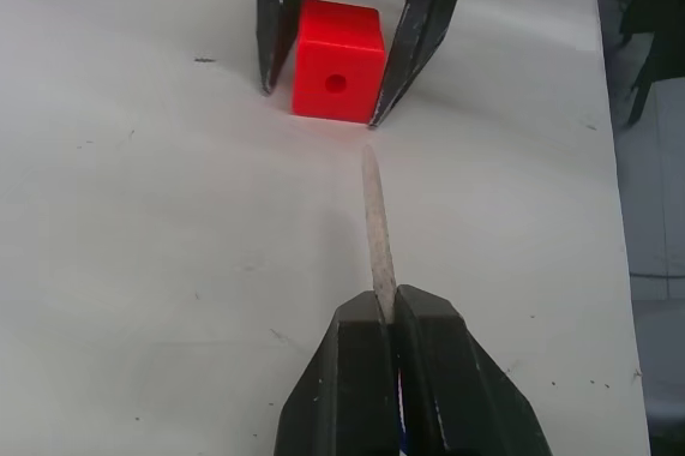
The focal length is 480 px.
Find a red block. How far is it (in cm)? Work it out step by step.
Pixel: (341, 51)
Opposite edges: (333, 118), (346, 4)
Span in the image = sqrt((346 - 333)^2 + (118 - 4)^2) = 115 px
True span ≈ 3.8 cm
Distance = focal length * true span / span in the image = 480 * 3.8 / 115 = 15.9 cm
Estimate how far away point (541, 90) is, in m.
0.207
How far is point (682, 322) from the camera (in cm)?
30.4
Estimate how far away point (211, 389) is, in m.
0.112
